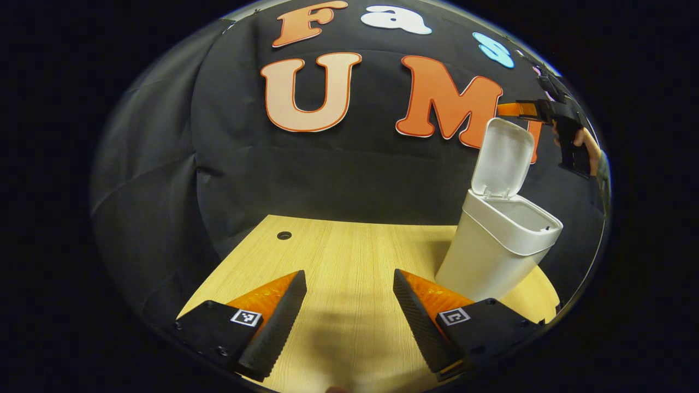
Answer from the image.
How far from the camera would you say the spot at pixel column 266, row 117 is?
roughly 43.2 centimeters
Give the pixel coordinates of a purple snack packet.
not visible
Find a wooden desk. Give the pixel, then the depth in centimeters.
column 338, row 267, 42.7 centimeters
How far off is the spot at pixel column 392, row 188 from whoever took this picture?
roughly 53.5 centimeters
